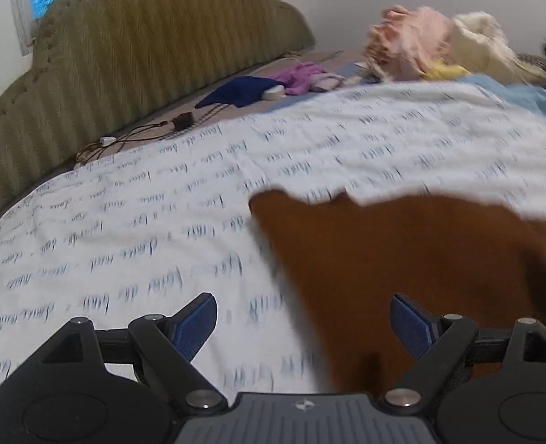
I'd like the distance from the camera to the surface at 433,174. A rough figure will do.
379mm
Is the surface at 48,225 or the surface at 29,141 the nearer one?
the surface at 48,225
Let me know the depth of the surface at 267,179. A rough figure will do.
447mm
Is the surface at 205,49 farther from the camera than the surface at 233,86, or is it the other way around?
the surface at 205,49
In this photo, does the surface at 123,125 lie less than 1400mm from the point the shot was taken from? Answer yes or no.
yes
